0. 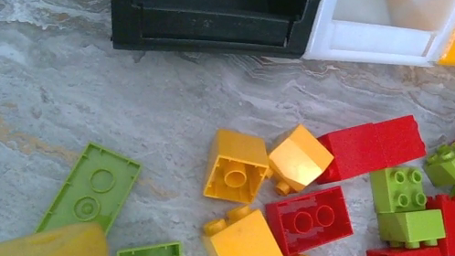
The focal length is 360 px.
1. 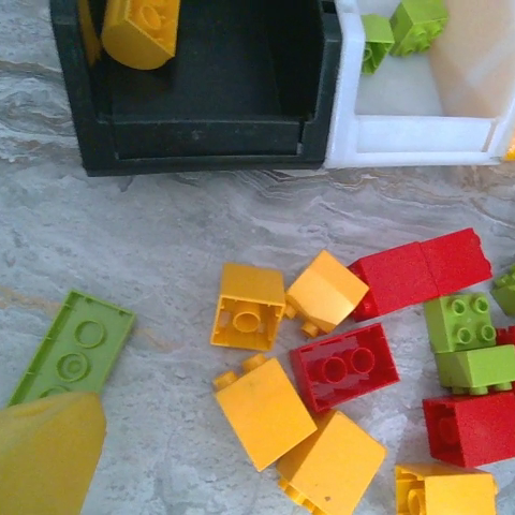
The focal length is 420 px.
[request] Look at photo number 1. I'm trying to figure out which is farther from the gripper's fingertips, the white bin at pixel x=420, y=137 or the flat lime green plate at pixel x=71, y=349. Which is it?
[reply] the white bin
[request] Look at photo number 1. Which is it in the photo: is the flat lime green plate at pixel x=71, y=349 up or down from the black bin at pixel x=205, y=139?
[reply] down
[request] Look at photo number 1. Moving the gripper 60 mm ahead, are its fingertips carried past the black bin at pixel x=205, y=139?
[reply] no
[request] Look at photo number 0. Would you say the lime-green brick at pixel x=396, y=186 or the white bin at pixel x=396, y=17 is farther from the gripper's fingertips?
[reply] the white bin
